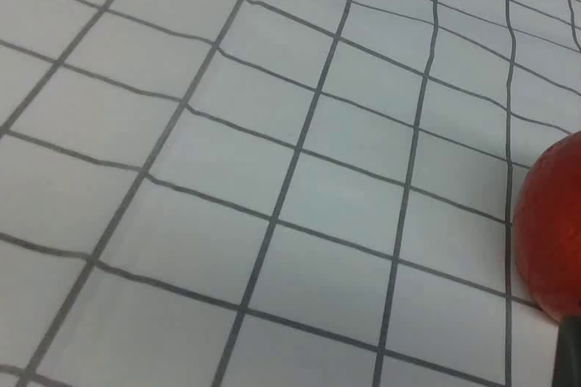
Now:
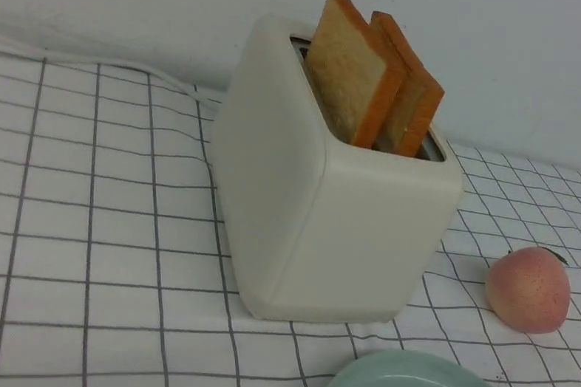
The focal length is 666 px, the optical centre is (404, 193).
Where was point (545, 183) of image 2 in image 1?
out of view
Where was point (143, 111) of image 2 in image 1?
out of view
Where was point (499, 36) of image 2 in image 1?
out of view
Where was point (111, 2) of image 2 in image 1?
out of view
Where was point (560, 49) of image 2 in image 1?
out of view
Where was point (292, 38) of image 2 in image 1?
out of view
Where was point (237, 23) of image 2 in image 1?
out of view
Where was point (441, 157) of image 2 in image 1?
out of view
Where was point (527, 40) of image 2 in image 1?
out of view
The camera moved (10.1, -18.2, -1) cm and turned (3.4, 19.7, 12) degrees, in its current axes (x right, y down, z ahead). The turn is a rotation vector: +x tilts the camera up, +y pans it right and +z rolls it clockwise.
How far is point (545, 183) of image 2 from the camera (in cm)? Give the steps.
Same point in image 1: out of view, so can't triangulate
Depth by eye ≈ 94.5 cm
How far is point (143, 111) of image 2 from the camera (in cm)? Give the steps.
Same point in image 1: out of view, so can't triangulate
Depth by eye ≈ 65.4 cm
